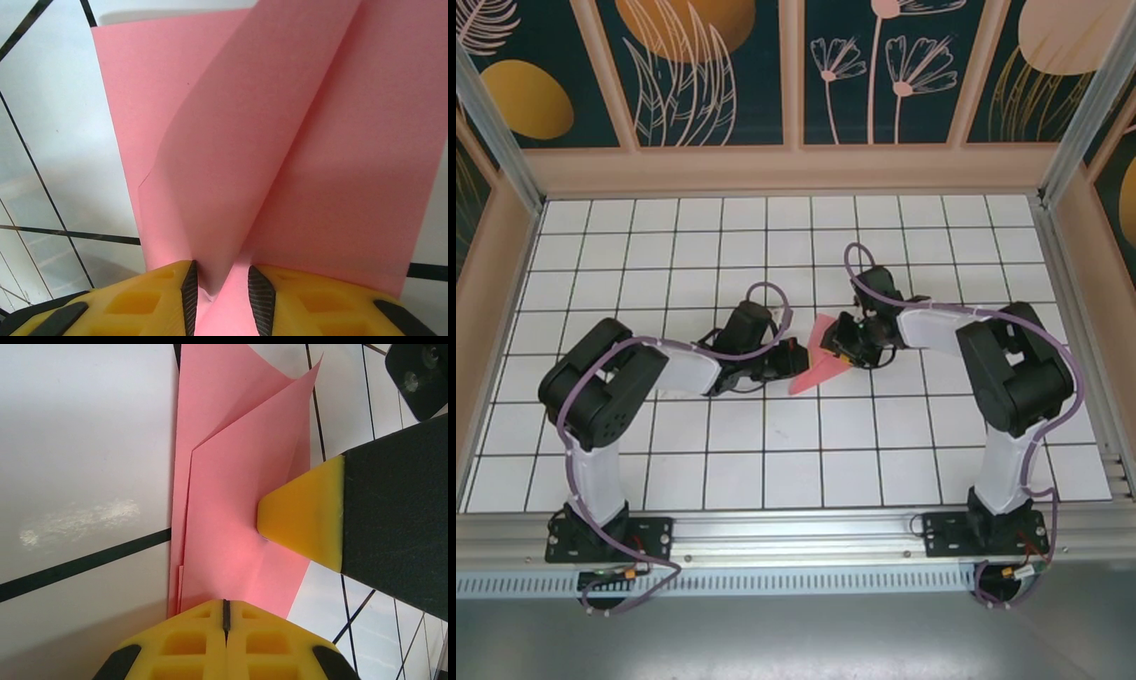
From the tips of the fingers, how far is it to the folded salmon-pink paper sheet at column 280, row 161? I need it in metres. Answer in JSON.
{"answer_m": 0.047}
